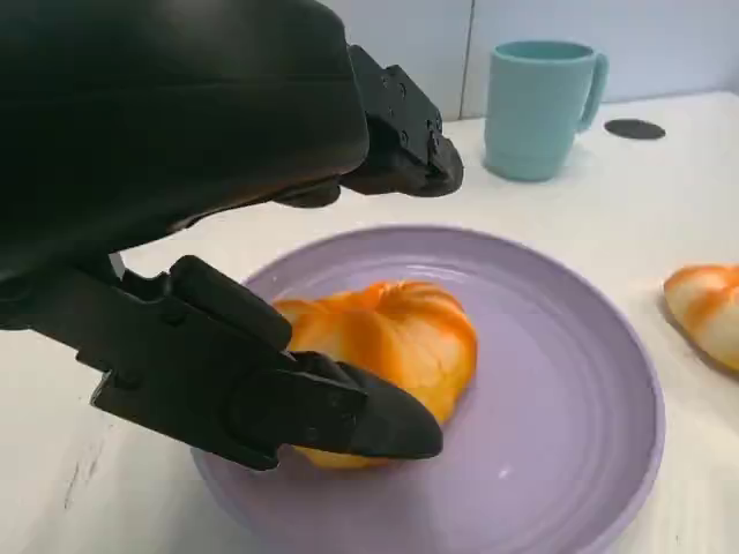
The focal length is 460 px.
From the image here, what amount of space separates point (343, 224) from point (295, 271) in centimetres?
9.7

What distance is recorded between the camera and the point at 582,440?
193 millimetres

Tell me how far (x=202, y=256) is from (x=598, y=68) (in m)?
0.35

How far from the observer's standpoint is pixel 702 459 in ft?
0.63

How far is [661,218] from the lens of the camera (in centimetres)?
34.7

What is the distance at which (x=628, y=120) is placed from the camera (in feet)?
1.67

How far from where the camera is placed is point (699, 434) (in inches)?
7.95

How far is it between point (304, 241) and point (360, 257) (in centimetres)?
6.9

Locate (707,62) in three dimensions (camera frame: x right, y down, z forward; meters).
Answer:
(0.404, -0.265, 0.548)

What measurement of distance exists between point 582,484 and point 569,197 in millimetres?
262

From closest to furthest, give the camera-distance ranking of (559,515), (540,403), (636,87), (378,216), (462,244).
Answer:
(559,515)
(540,403)
(462,244)
(378,216)
(636,87)

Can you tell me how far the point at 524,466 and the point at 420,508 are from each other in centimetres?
4.7

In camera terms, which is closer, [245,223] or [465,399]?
[465,399]

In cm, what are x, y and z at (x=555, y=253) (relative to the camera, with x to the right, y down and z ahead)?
(12.5, -1.8, 31.5)

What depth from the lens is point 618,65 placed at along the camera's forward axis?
20.51 inches

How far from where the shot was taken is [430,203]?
37.6 centimetres

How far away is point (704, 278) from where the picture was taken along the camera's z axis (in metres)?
0.24

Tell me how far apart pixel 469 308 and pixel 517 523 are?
11.9 cm

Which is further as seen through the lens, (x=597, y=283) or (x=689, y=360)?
(x=597, y=283)

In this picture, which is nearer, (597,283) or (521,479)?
(521,479)

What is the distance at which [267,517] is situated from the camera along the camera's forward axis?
0.540 ft

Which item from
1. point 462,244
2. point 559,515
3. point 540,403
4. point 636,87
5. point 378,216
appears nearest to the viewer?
point 559,515

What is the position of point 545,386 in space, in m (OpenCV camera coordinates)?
(0.082, 0.052, 0.220)
